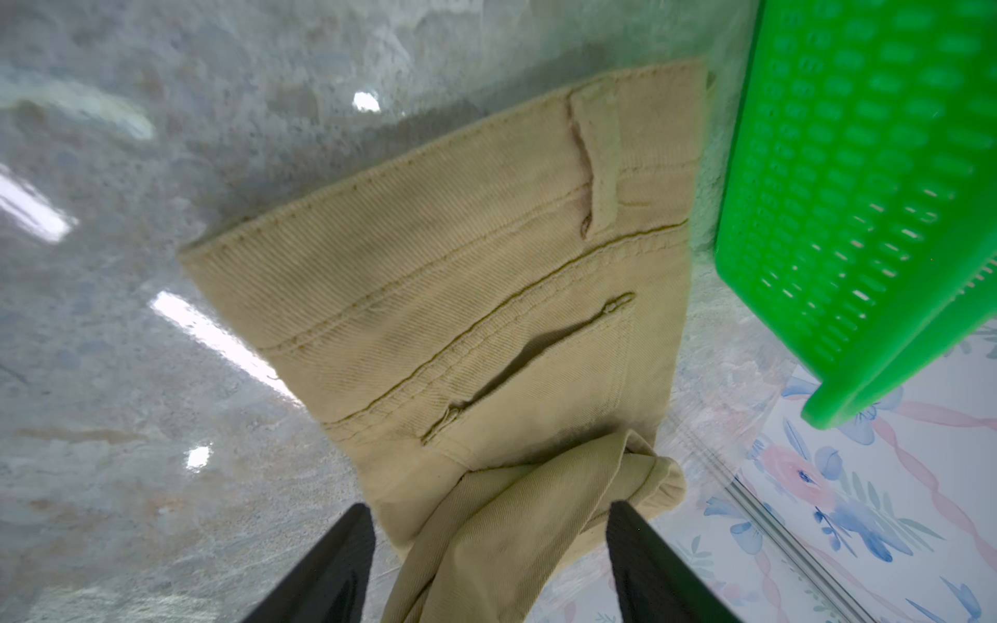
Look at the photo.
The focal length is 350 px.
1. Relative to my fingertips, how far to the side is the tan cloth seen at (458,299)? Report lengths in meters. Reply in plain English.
The lateral shift required before the jaws line up with the tan cloth seen at (458,299) is 0.012 m left.
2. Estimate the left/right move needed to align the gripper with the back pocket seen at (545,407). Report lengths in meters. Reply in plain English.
To line the gripper up with the back pocket seen at (545,407), it needs to move 0.030 m right.
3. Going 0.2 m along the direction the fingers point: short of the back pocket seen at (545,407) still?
no
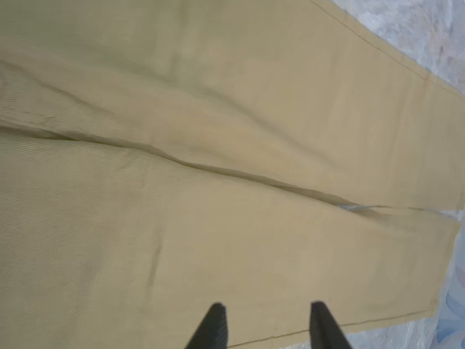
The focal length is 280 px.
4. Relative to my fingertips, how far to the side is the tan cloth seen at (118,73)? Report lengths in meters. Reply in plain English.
The lateral shift required before the jaws line up with the tan cloth seen at (118,73) is 0.123 m left.
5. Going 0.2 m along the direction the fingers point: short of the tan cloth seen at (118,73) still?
no
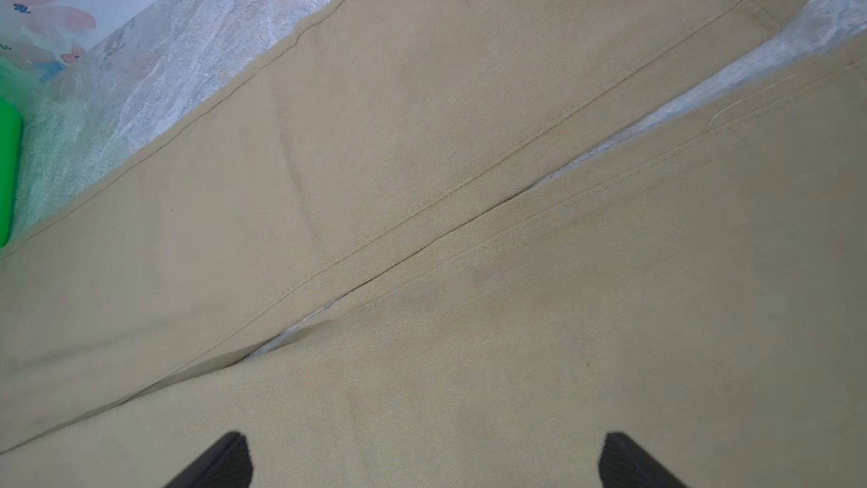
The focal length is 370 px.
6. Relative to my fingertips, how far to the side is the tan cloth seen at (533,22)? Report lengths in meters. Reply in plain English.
The lateral shift required before the jaws line up with the tan cloth seen at (533,22) is 0.065 m right.
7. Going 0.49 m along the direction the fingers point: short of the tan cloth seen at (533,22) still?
no
